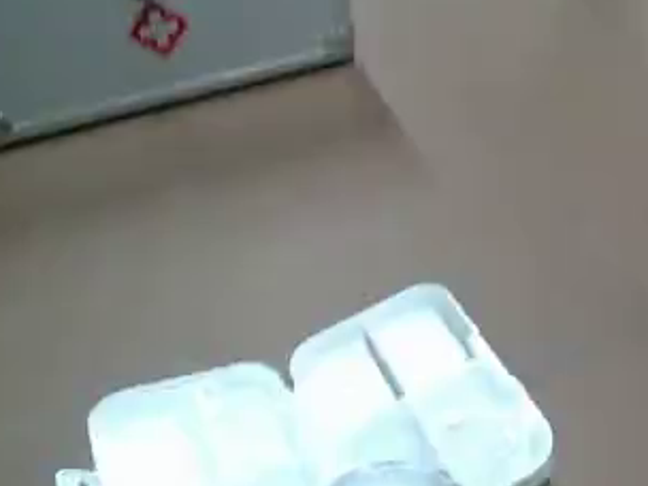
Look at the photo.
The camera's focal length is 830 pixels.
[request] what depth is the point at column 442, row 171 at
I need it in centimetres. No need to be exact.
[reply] Roughly 47 cm from the viewpoint.
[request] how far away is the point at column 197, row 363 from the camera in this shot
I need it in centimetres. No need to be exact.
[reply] About 38 cm from the camera.
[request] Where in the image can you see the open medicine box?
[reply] column 416, row 389
